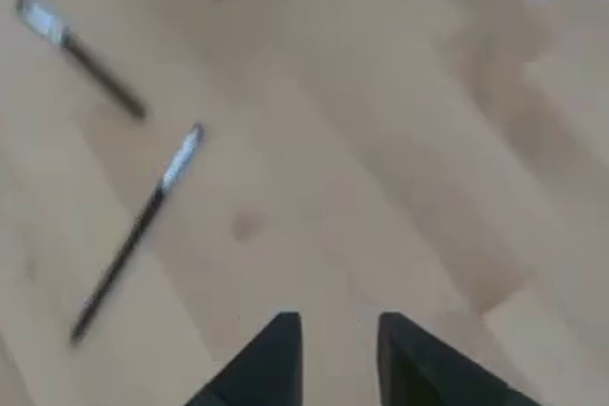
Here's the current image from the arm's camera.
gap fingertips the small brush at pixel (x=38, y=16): 14.9 inches
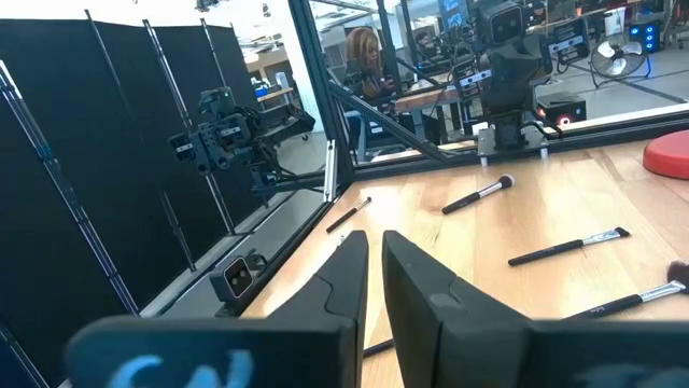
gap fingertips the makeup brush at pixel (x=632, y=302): 12.2 inches
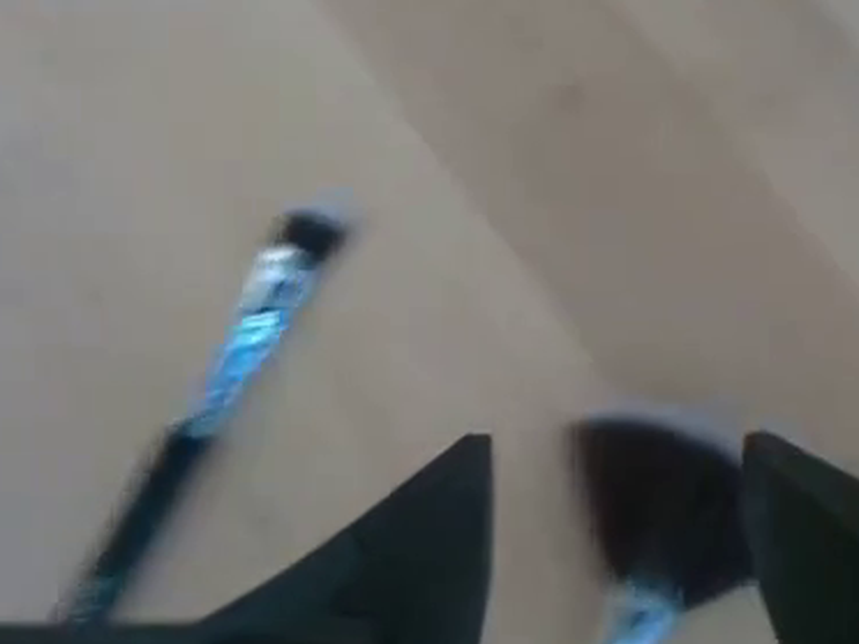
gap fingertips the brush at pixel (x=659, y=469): 2.0 inches
